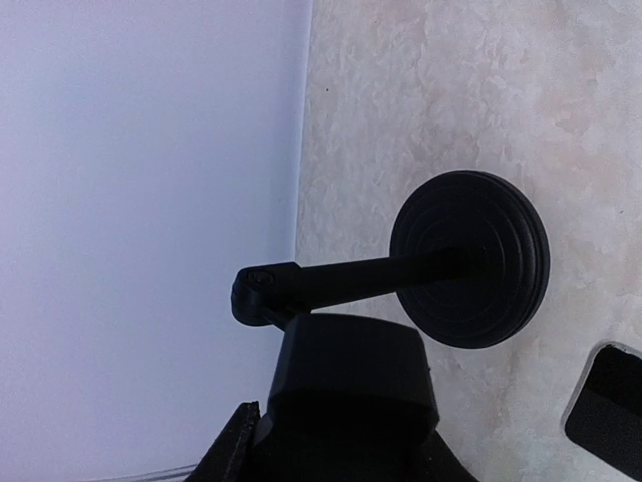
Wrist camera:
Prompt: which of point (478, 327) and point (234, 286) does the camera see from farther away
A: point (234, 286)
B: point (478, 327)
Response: B

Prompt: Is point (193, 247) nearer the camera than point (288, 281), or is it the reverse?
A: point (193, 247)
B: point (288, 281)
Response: B

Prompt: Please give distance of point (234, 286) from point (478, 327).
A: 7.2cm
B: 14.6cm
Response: B

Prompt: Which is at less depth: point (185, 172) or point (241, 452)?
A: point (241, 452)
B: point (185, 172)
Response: A

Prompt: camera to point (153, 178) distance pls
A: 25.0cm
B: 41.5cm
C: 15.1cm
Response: B

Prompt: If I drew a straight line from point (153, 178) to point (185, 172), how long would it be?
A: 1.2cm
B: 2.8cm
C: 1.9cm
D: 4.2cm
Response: D

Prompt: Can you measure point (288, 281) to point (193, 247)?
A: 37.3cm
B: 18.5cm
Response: A

